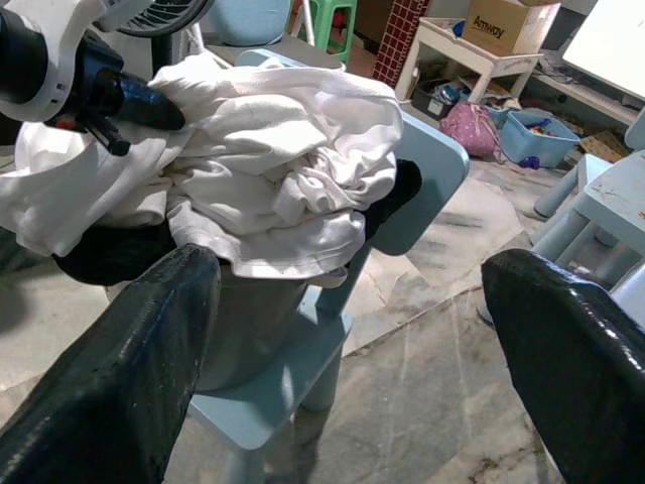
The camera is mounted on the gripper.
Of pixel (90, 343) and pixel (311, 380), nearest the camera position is pixel (90, 343).
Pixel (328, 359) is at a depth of 67.5cm.
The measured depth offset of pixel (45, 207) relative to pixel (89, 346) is 23.6cm.
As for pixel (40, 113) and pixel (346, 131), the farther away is pixel (346, 131).
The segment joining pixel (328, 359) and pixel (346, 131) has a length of 40.6cm.
